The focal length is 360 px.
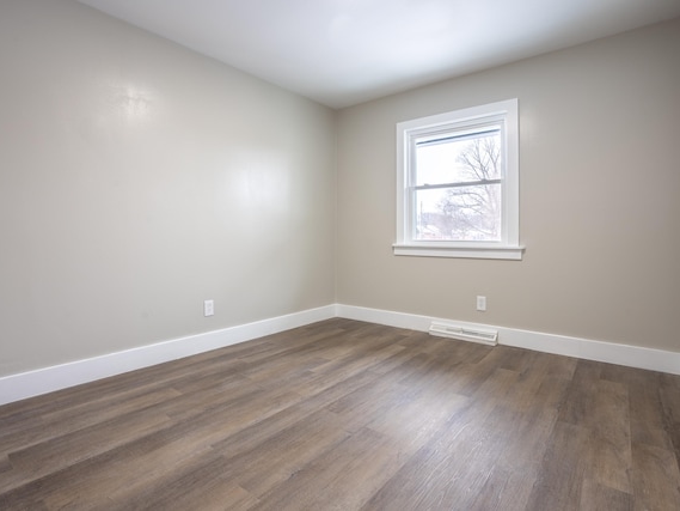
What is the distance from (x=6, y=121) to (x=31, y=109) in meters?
0.15

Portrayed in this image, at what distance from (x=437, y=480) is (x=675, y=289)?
7.51 feet

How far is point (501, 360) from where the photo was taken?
272cm

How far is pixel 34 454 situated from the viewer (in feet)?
5.06

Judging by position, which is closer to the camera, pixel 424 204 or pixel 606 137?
pixel 606 137

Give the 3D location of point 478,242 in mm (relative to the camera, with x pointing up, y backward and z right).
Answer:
(122, -3288, 1274)

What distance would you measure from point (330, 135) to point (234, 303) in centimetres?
224

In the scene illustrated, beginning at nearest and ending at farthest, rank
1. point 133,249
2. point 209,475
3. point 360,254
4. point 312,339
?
point 209,475 < point 133,249 < point 312,339 < point 360,254

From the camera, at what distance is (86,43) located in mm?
2268

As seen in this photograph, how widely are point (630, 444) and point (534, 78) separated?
267 centimetres

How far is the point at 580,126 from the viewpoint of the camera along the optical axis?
275cm

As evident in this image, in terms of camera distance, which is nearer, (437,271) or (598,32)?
(598,32)

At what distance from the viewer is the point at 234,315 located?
320 centimetres

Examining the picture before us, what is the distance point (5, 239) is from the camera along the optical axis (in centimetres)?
201

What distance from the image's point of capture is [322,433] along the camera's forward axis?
172cm

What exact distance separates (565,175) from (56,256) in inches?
143

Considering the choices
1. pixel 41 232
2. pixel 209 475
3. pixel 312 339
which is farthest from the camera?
pixel 312 339

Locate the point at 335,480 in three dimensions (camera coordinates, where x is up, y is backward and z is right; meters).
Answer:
(-0.87, -1.38, -0.02)

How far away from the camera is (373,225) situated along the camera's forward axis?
13.0 ft

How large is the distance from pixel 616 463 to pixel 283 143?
3.39m

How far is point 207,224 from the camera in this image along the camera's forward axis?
117 inches

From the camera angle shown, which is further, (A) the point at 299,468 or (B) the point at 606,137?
(B) the point at 606,137

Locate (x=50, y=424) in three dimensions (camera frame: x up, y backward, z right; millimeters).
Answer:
(-853, -1797, -1465)
